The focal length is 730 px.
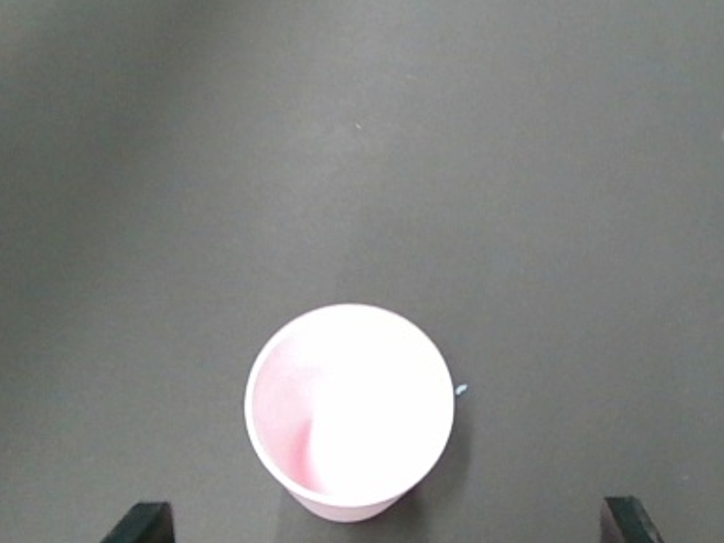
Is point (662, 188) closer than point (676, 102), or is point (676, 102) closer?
point (662, 188)

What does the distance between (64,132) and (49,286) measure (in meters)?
0.100

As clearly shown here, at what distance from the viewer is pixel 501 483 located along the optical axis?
0.331 meters

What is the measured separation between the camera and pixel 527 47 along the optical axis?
0.478 meters

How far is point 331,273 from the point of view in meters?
0.385

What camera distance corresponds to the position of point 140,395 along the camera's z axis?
349 mm

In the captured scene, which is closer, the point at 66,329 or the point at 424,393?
the point at 424,393

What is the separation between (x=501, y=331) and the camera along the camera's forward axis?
372 mm

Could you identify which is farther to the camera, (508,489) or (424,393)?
(508,489)

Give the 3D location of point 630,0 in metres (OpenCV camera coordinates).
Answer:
(0.195, -0.196, 0.509)

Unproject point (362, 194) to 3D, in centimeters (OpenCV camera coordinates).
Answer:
(0.1, -4.3, 41.1)

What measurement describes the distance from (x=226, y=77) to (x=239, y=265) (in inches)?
5.26

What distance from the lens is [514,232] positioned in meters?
0.403

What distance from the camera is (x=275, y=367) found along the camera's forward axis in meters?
0.283

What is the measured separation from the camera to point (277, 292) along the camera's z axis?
1.244 feet

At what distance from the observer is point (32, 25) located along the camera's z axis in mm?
468

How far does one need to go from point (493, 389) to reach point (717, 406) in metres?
0.115

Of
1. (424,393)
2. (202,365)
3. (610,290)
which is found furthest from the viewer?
(610,290)

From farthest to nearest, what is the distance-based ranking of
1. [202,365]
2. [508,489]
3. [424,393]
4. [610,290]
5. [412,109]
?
[412,109]
[610,290]
[202,365]
[508,489]
[424,393]

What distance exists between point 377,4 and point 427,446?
33.4 cm

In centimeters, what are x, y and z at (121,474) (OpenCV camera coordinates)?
(-10.5, 8.9, 33.1)

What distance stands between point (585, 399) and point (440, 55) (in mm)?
242

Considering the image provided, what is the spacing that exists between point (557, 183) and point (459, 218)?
0.219 feet
